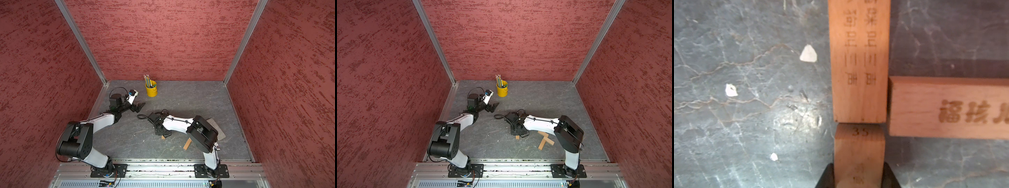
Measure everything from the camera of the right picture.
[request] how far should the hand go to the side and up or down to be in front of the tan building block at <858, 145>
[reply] 1 mm to the right; 27 mm up
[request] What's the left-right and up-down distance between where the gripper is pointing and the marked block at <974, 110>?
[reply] 53 mm to the right; 45 mm up
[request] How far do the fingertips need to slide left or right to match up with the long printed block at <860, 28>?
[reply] 1 mm to the right
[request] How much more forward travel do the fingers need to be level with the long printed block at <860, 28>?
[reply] 6 mm
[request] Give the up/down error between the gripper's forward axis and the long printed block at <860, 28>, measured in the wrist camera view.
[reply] 77 mm up
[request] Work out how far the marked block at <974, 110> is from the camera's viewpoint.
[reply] 73 mm
